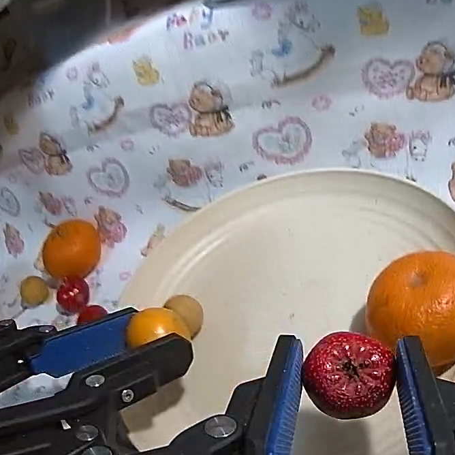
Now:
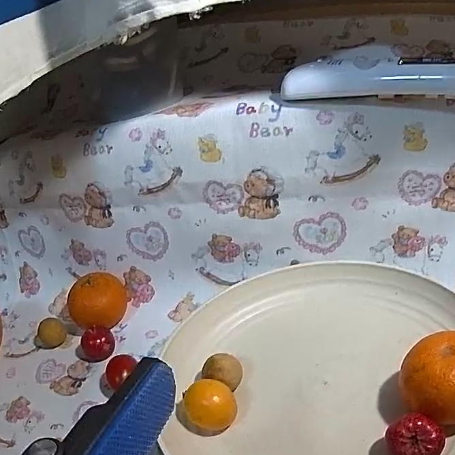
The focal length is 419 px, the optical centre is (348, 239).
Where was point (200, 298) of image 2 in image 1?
[168, 230]
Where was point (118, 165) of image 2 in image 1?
[63, 108]
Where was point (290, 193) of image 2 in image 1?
[240, 102]
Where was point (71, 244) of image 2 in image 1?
[40, 196]
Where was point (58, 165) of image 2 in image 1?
[11, 122]
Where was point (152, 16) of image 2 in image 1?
out of view
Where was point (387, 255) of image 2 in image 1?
[363, 157]
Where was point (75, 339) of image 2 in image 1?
[54, 294]
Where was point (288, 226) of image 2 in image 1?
[246, 139]
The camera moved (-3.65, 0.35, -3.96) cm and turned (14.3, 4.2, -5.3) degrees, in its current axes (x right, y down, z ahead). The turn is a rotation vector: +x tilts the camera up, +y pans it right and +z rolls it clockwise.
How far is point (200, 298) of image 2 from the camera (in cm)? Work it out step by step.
Same point in image 1: (168, 230)
Lens distortion: too large to triangulate
Depth ≈ 30.7 cm
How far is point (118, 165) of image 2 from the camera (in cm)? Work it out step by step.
Same point in image 1: (63, 108)
Lens distortion: too large to triangulate
Depth ≈ 26.5 cm
